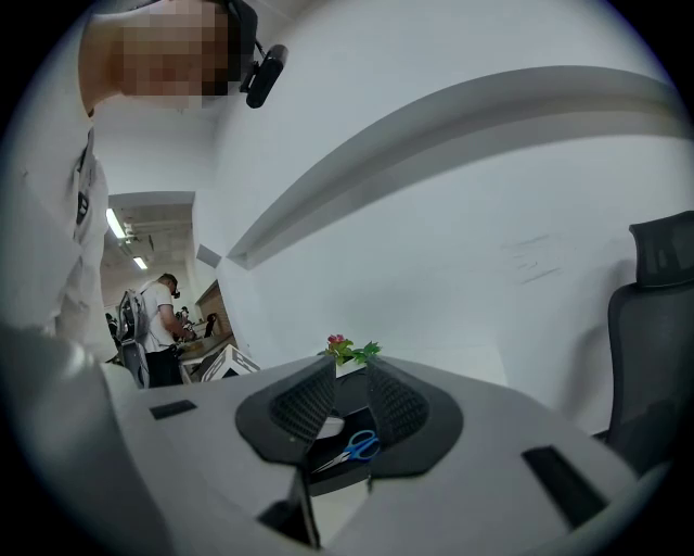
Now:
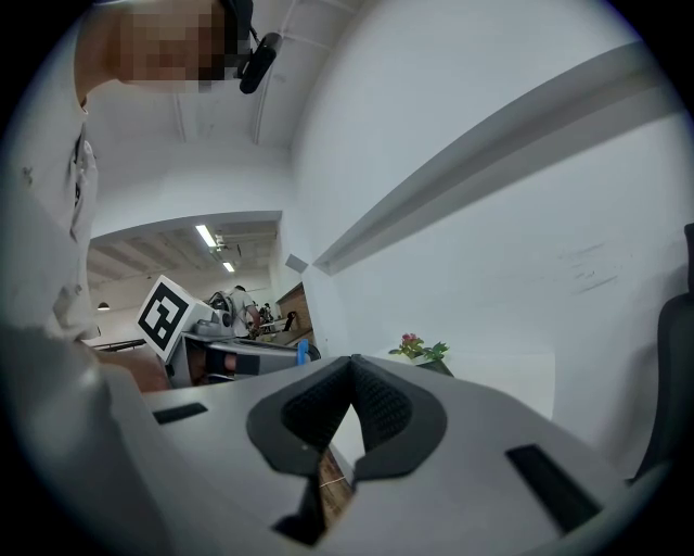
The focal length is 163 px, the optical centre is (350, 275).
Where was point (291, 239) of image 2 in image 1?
[201, 226]
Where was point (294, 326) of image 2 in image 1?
[216, 330]
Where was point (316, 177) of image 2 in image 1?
[236, 153]
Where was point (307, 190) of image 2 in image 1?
[226, 168]
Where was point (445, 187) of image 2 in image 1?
[377, 168]
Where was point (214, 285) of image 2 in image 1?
[124, 285]
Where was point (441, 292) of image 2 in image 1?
[369, 286]
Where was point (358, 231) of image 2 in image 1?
[276, 217]
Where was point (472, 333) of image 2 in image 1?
[405, 330]
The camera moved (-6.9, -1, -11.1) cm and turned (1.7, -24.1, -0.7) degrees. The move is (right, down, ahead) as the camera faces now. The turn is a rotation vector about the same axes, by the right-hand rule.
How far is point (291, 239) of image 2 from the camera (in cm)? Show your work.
In image 1: (201, 226)
Lens distortion: too large to triangulate
Depth by eye ≈ 148.5 cm
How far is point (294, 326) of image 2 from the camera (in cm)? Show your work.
In image 1: (216, 330)
Lens distortion: too large to triangulate
Depth by eye ≈ 333.4 cm
